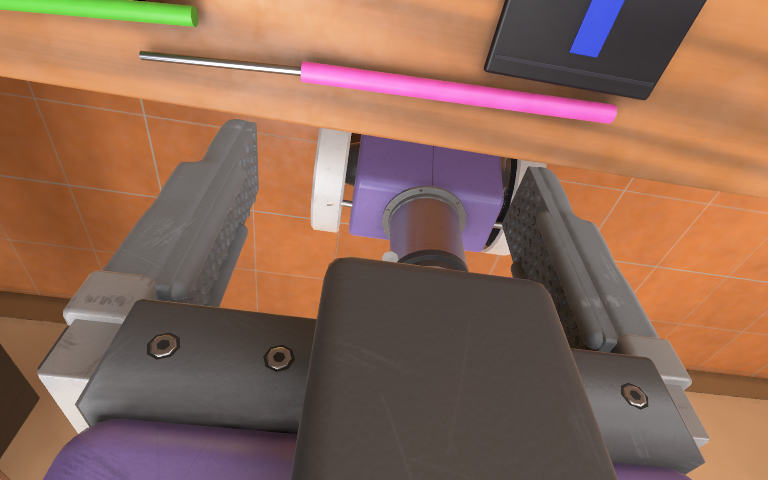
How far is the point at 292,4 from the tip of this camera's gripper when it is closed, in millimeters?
276

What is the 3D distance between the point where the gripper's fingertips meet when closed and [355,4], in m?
0.265

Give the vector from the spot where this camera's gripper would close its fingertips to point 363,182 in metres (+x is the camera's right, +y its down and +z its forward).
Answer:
(-0.048, -0.104, 0.787)

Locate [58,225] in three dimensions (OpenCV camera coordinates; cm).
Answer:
(-116.5, -5.2, 152.3)

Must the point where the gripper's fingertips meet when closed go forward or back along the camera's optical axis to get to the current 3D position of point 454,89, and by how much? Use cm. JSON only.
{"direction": "forward", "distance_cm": 22.6}

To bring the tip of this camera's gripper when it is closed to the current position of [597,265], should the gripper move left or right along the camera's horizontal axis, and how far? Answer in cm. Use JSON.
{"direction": "right", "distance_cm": 5.5}

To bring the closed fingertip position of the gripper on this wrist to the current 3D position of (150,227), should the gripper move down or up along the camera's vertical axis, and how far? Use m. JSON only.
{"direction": "down", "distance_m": 0.020}

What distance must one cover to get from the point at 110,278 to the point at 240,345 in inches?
1.40

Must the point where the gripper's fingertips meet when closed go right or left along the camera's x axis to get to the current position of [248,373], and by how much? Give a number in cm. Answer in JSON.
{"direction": "left", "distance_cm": 2.3}

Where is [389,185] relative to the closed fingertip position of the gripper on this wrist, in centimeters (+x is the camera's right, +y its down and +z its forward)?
(1.0, -9.8, 79.2)

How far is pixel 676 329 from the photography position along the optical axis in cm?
186.2

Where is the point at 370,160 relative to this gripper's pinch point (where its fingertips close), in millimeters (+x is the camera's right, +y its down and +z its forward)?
(-33, -158, 810)

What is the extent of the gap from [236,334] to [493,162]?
1.013 m

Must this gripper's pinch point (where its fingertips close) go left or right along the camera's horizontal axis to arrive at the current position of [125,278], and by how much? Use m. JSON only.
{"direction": "left", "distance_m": 0.053}

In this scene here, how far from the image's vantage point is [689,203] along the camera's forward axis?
1.414 meters

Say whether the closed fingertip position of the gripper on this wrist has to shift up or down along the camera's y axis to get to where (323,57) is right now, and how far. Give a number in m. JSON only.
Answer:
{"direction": "up", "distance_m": 0.142}

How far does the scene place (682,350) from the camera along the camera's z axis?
6.446 ft

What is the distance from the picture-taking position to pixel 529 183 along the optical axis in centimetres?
14.7

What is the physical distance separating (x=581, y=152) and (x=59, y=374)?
0.468 m

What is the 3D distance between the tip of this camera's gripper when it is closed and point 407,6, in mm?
263
